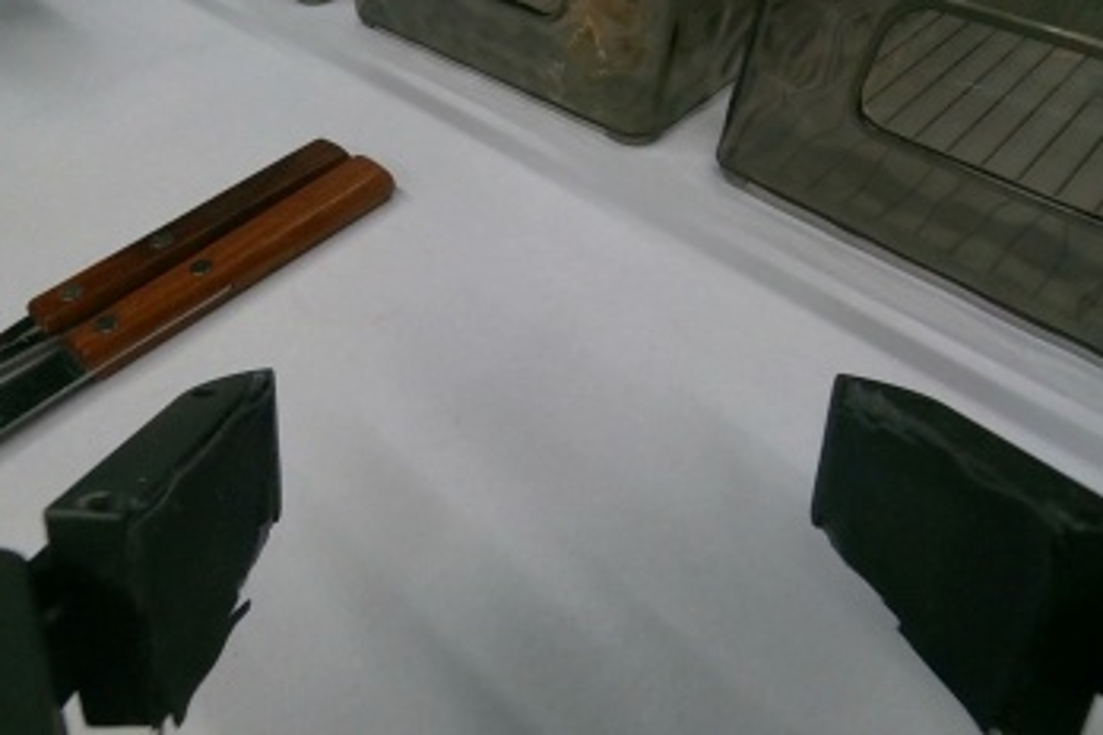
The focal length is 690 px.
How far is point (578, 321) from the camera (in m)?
0.175
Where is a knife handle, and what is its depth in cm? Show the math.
Pixel: (83, 296)
Edges: (37, 321), (344, 149)
Apparent size = √((344 - 37)² + (321 - 149)²) = 352 px
Real size ≈ 9.6 cm
Depth = focal length × real size / apparent size = 690 × 9.6 / 352 = 18.8 cm
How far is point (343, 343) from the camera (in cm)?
17.4
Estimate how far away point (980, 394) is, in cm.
15.6
